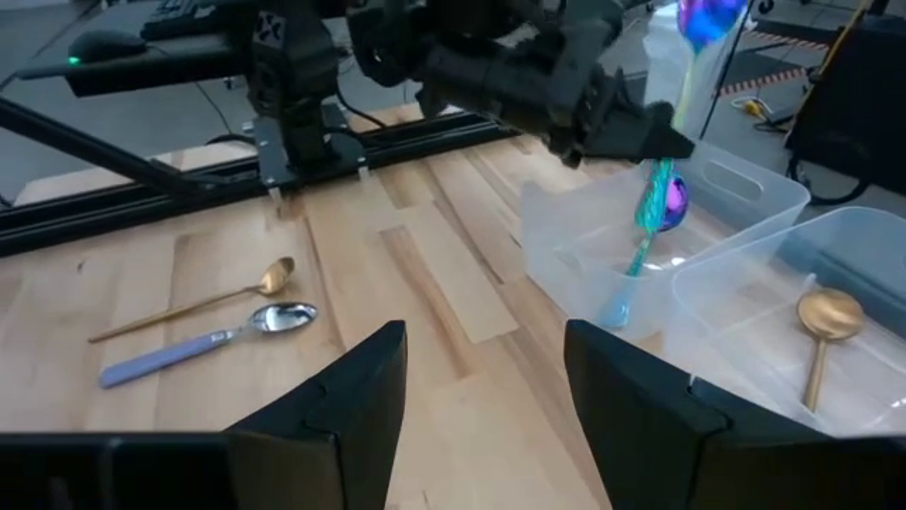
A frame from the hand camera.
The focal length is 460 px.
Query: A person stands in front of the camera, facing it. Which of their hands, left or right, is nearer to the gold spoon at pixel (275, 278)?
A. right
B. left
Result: A
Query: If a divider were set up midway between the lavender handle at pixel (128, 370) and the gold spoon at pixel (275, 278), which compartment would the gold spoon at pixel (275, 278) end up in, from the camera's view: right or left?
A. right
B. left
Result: A
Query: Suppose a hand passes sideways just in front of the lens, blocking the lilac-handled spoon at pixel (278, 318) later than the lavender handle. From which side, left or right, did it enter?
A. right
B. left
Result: B
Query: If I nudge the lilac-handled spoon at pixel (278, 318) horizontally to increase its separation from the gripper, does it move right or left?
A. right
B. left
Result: B
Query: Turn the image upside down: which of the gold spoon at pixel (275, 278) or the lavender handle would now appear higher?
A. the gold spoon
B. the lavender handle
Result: B
